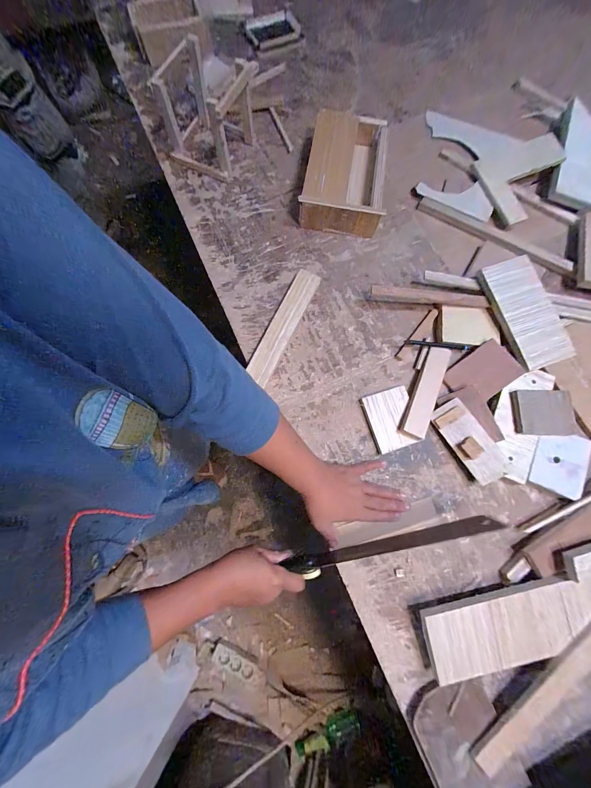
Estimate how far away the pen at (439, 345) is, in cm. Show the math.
Edges: (404, 341), (470, 348)
Physical span parallel to the image plane: about 11.4 cm
Span in pixels = sqrt((470 - 404)^2 + (348 - 341)^2) = 66 px
Focal length: about 280 px
Depth = focal length * physical span / span in pixels = 280 * 11.4 / 66 = 48.4 cm
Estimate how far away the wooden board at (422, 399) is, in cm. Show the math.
Edges: (441, 348), (410, 438)
Physical span parallel to the image plane: about 15.6 cm
Span in pixels = sqrt((441 - 410)^2 + (438 - 348)^2) = 95 px
Depth = focal length * physical span / span in pixels = 280 * 15.6 / 95 = 46.0 cm
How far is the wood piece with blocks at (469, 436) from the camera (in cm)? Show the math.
Edges: (441, 405), (499, 479)
Physical span parallel to the image plane: about 14.7 cm
Span in pixels = sqrt((499 - 441)^2 + (479 - 405)^2) = 94 px
Depth = focal length * physical span / span in pixels = 280 * 14.7 / 94 = 43.8 cm
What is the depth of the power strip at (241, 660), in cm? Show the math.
Edges: (211, 649), (265, 681)
Physical span parallel to the image plane: about 21.6 cm
Span in pixels = sqrt((265 - 211)^2 + (681 - 649)^2) = 63 px
Depth = focal length * physical span / span in pixels = 280 * 21.6 / 63 = 96.0 cm
